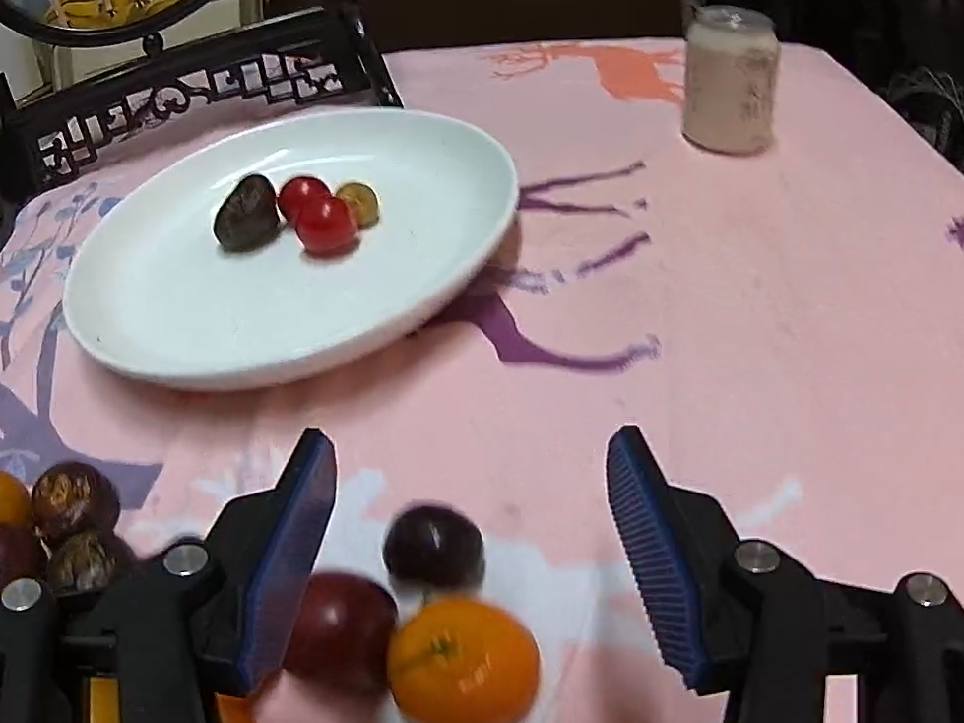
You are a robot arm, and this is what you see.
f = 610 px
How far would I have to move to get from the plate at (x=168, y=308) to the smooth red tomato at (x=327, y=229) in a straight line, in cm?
9.8 centimetres
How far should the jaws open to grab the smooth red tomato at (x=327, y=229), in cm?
3.2 centimetres
